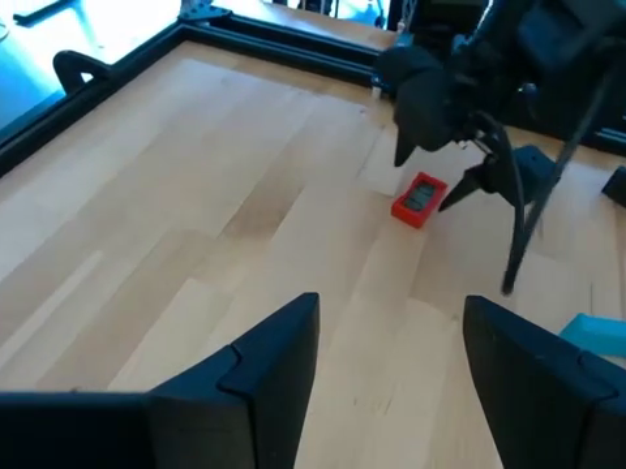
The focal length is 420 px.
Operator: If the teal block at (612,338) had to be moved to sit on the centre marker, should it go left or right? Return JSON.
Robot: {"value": "left"}
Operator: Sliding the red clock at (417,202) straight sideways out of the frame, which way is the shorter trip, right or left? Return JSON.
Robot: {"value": "right"}
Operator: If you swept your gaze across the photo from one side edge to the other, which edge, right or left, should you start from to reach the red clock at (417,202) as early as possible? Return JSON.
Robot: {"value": "right"}
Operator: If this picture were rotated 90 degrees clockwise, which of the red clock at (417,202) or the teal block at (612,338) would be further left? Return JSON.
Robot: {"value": "the teal block"}
